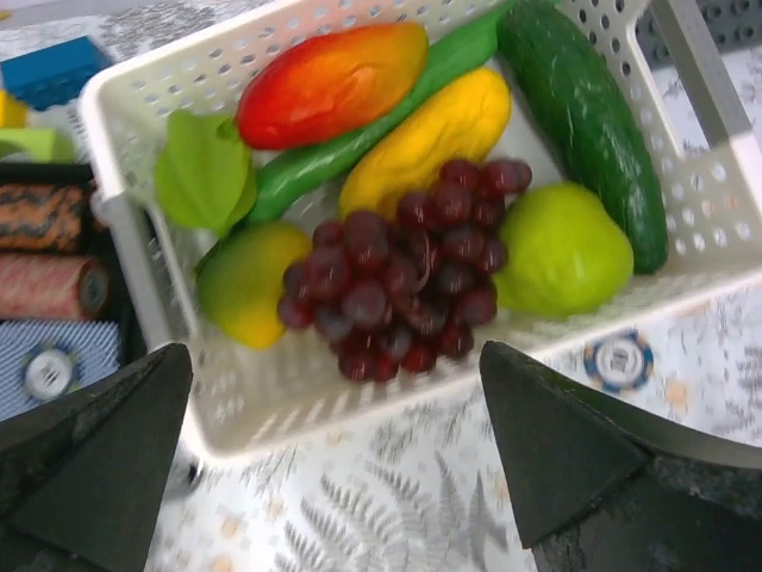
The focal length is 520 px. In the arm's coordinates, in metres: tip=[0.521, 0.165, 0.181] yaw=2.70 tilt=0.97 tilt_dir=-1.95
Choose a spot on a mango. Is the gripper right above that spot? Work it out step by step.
Mango: pixel (238, 285)
Where the gripper would land: (355, 349)
Offset right in the image ≈ -0.058 m
Offset up in the image ≈ 0.032 m
Image right, in the arm's axes = (cos(yaw), sin(yaw)) = (cos(2.70), sin(2.70)) = (-0.904, 0.427)
Image up, in the arm's axes = (-sin(yaw), cos(yaw)) = (-0.427, -0.904)
Move = offset right × image right + offset up × image up = -0.058 × (-0.904, 0.427) + 0.032 × (-0.427, -0.904) = (0.039, -0.054) m
New position = tip + move = (0.521, 0.165) + (0.039, -0.054) = (0.560, 0.111) m
Length of the move = √(0.039² + (-0.054)²) = 0.067 m
Lined up (within 0.02 m)? 0.067 ≥ 0.02, so no
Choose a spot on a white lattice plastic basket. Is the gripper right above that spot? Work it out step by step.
White lattice plastic basket: pixel (274, 396)
Where the gripper would land: (355, 349)
Offset right in the image ≈ -0.054 m
Offset up in the image ≈ -0.030 m
Image right, in the arm's axes = (cos(yaw), sin(yaw)) = (cos(2.70), sin(2.70)) = (-0.904, 0.427)
Image up, in the arm's axes = (-sin(yaw), cos(yaw)) = (-0.427, -0.904)
Move = offset right × image right + offset up × image up = -0.054 × (-0.904, 0.427) + (-0.030) × (-0.427, -0.904) = (0.062, 0.004) m
New position = tip + move = (0.521, 0.165) + (0.062, 0.004) = (0.583, 0.169) m
Length of the move = √(0.062² + 0.004²) = 0.062 m
Lined up (within 0.02 m)? 0.062 ≥ 0.02, so no
